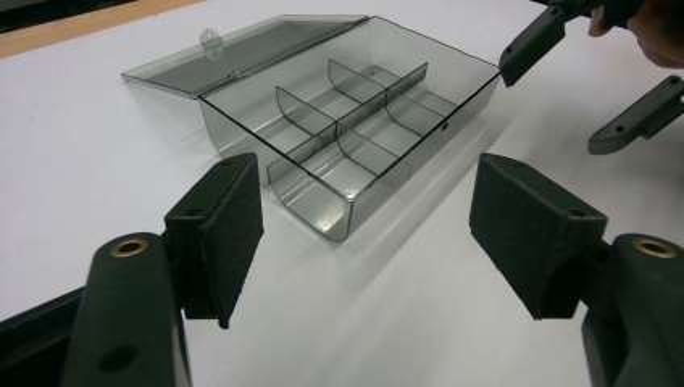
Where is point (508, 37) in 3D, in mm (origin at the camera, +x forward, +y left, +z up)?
(410, -197, 184)

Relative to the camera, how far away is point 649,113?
0.506 feet

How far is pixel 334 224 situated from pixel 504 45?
332 mm

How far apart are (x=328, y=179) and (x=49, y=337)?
179mm

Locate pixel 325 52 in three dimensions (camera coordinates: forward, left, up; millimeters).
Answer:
(280, 14, 113)

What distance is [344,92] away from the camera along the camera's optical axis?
0.302 m

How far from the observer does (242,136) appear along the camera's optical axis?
200 mm

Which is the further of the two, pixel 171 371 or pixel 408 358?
pixel 408 358

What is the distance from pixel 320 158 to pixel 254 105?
63 mm

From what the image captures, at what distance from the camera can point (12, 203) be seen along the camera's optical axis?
8.01 inches

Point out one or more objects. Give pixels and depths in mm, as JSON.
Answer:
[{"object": "box", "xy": [323, 212], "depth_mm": 188}]

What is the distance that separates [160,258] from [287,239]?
0.136 meters

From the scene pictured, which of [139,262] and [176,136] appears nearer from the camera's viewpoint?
[139,262]

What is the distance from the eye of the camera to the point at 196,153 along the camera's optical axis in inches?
9.54

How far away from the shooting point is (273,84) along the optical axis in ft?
0.834

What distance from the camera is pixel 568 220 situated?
6.6 cm

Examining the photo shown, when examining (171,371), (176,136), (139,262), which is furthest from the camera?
(176,136)

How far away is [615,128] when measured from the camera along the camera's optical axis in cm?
16.1
